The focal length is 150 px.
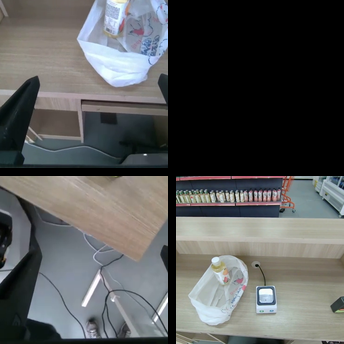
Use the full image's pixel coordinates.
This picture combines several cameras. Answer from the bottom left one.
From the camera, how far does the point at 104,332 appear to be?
134.2cm

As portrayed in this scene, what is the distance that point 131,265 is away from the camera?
46.44 inches

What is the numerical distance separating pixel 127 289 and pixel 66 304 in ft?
1.659

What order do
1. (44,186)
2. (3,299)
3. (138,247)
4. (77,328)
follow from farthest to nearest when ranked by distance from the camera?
1. (77,328)
2. (138,247)
3. (44,186)
4. (3,299)

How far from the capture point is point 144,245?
0.341 m

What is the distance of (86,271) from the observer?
3.786ft

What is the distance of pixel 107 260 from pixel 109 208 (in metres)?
0.861

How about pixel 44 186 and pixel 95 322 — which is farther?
pixel 95 322

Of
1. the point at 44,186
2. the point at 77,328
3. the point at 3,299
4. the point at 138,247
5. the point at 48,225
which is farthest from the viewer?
the point at 77,328

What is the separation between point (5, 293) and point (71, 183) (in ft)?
0.836

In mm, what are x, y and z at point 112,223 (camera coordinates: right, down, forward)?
(60, -76, 315)

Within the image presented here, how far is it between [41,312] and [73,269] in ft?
1.449

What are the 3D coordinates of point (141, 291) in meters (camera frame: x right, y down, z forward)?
(0.480, 0.261, 1.261)

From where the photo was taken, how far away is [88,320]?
4.202 ft

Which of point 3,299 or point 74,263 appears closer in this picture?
point 3,299

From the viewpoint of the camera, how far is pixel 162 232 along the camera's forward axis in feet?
3.701

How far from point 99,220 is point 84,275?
0.875 m

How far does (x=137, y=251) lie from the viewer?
1.122 feet

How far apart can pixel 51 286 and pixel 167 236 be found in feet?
3.153

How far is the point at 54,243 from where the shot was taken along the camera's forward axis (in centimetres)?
106.9

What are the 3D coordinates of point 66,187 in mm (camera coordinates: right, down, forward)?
(-31, -133, 280)

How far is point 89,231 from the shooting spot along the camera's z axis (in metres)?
0.315

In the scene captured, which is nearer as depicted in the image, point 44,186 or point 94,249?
point 44,186
